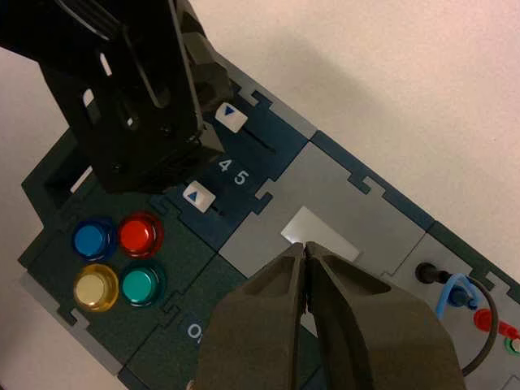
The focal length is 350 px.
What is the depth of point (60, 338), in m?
0.33
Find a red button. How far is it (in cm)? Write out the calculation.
Position in the image: (140, 231)
Opposite edges: (140, 212), (140, 257)
Apparent size = 257 - 212 = 45 px
Actual size ≈ 3.1 cm
Depth = focal length · actual size / apparent size = 350 · 3.1 / 45 = 24.1 cm
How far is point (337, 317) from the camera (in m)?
0.09
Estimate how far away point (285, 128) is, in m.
0.24
